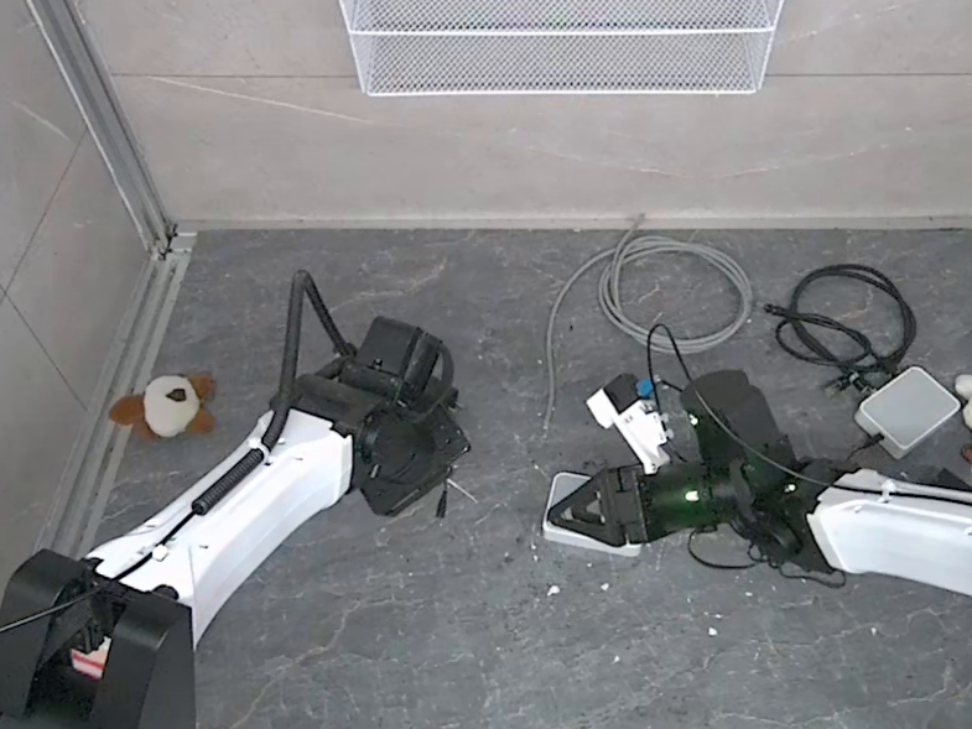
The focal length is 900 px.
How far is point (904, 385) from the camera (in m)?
1.045
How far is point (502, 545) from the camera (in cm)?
93.9
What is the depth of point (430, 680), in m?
0.852
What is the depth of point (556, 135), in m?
1.159
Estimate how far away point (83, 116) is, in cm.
108.7
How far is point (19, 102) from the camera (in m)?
0.959
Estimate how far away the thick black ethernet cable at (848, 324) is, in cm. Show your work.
True span ≈ 17.0 cm
Edges: (801, 277), (896, 372)
Apparent span = sqrt((896 - 801)^2 + (372 - 277)^2) = 134 px
Depth = focal length * true span / apparent span = 900 * 17.0 / 134 = 114.2 cm
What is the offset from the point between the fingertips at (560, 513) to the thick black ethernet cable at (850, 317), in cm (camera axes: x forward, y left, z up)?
28.5, -36.7, 17.9
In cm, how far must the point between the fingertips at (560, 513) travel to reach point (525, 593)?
11.8
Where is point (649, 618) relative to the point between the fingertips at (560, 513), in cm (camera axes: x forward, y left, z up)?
4.5, -8.9, -11.4
